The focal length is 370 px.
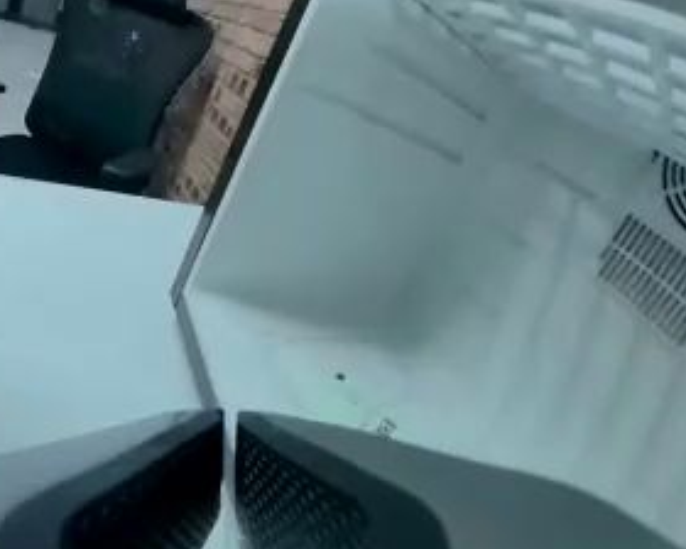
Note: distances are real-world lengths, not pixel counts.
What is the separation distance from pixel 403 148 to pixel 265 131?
0.366ft

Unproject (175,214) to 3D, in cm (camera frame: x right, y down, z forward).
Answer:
(-21.2, -7.5, 42.8)

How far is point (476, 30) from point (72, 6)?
1205 millimetres

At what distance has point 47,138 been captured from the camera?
0.855 meters

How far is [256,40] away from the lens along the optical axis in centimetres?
83.0

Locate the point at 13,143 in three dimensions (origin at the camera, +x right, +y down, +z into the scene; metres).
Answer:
(-0.978, -0.383, 0.766)

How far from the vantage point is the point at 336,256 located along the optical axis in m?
0.300

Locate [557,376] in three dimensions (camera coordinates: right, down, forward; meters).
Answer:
(0.158, 0.075, 0.265)

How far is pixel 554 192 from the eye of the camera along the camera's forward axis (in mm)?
277

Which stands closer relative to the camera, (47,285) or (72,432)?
(72,432)

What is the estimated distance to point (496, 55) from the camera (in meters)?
0.247

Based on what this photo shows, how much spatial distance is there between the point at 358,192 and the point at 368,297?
0.106 meters

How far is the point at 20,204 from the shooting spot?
10.84 inches

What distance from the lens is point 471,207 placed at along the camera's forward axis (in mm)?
323

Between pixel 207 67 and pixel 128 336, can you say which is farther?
pixel 207 67

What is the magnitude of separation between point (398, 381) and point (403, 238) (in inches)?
4.75

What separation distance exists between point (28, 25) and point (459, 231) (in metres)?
5.726

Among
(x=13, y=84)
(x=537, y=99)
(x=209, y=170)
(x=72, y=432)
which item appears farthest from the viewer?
(x=13, y=84)

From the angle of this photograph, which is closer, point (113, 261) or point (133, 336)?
point (133, 336)

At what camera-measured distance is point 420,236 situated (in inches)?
13.40

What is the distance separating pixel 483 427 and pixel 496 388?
1.27 inches

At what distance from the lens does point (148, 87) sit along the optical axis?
34.25 inches

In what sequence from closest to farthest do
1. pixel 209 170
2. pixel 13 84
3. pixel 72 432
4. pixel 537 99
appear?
pixel 72 432 → pixel 537 99 → pixel 209 170 → pixel 13 84
